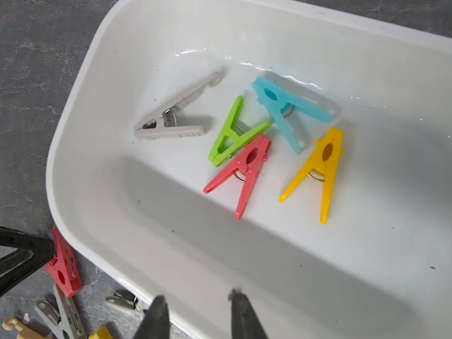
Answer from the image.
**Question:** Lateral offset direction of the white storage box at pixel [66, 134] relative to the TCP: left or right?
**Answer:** Left

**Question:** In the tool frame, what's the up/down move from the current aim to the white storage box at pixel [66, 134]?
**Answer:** Up 0.6 inches

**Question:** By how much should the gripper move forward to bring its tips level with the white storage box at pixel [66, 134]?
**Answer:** Roughly 4.2 inches

